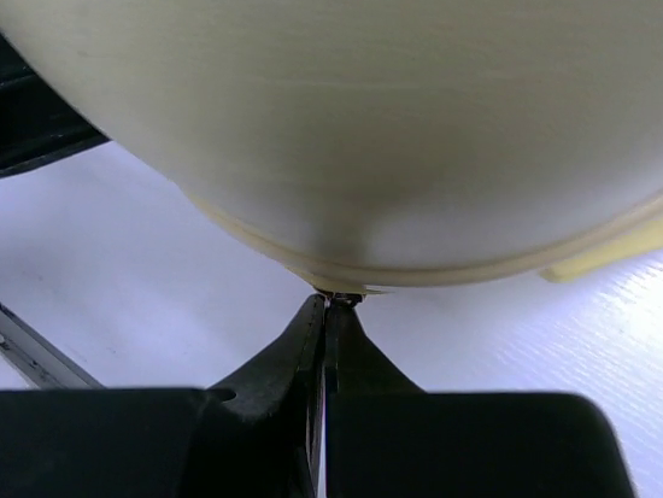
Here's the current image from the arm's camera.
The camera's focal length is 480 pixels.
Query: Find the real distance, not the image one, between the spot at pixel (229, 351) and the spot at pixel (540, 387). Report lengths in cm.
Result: 15.9
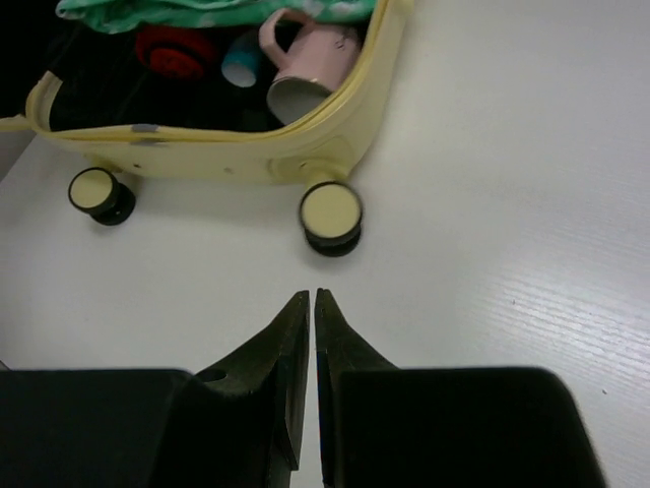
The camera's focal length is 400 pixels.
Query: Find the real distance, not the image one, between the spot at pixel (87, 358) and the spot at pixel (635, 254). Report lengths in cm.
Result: 49.9
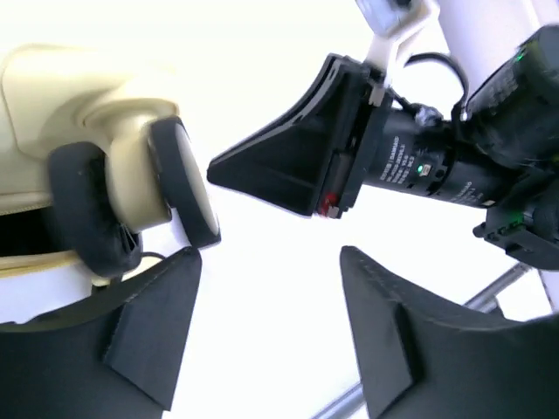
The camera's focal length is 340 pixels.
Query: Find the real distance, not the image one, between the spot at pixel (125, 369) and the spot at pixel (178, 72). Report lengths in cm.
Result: 36.0
